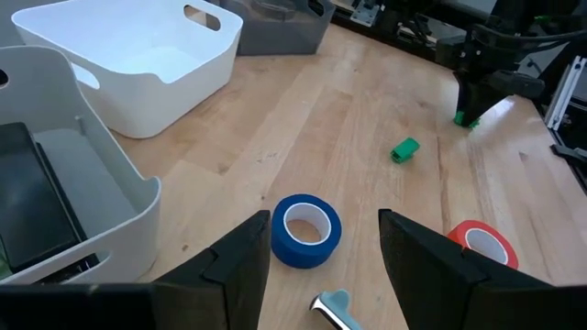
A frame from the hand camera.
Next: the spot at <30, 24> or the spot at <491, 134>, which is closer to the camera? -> spot at <30, 24>
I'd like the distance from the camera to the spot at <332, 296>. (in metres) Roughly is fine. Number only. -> 0.21
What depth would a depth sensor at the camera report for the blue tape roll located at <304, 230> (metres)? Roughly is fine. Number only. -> 0.27
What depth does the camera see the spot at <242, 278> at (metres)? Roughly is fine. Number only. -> 0.07
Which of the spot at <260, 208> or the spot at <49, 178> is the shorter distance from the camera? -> spot at <49, 178>
